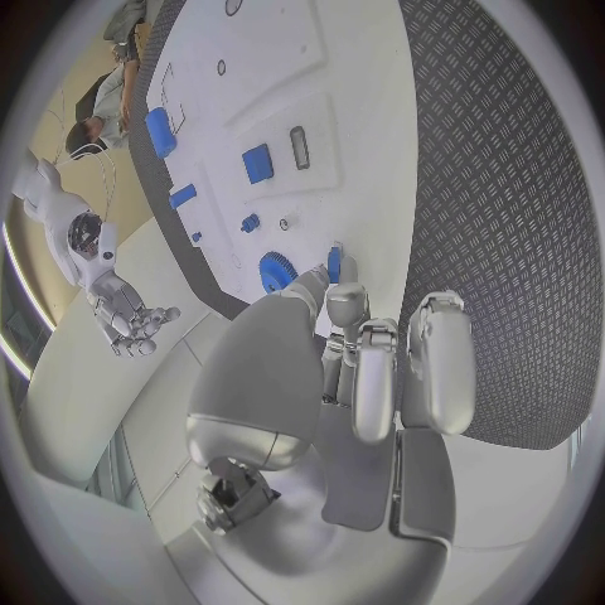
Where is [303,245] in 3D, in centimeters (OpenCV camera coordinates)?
(-0.2, -4.6, 16.4)

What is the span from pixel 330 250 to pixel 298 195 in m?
0.05

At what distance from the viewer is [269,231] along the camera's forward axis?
0.18 m

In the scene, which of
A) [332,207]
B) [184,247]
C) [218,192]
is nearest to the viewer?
[332,207]

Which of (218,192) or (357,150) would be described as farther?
(218,192)

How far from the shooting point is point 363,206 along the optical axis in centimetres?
10.9

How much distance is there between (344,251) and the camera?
14.1 cm

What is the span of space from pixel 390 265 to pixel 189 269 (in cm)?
57.7

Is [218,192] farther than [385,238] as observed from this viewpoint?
Yes

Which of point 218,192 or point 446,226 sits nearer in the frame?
point 446,226

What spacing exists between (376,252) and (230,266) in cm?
24.8

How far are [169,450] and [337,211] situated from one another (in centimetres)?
147.5

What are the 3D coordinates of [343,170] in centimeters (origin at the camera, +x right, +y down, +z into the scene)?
(2.6, -7.3, 10.2)

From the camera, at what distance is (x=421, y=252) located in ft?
0.35

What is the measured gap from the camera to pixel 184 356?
1316mm

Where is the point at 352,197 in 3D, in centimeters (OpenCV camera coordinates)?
(3.3, -6.1, 11.0)

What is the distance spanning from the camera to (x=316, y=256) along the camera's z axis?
0.16m

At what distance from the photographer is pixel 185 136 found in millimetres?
157

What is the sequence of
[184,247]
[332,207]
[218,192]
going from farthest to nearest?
[184,247]
[218,192]
[332,207]

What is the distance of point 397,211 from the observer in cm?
9.8

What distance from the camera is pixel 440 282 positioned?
10.9 centimetres

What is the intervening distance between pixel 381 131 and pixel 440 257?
8.0cm
